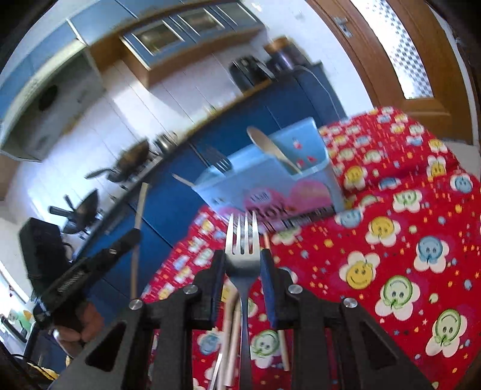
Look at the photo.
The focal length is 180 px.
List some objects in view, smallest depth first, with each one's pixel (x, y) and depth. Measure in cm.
- wooden spoon: [257, 137], 22.3 cm
- blue kitchen cabinet: [171, 206], 77.6 cm
- black frying pan: [130, 160], 78.6 cm
- blue kitchen cabinet: [227, 133], 83.2 cm
- black air fryer: [247, 72], 100.4 cm

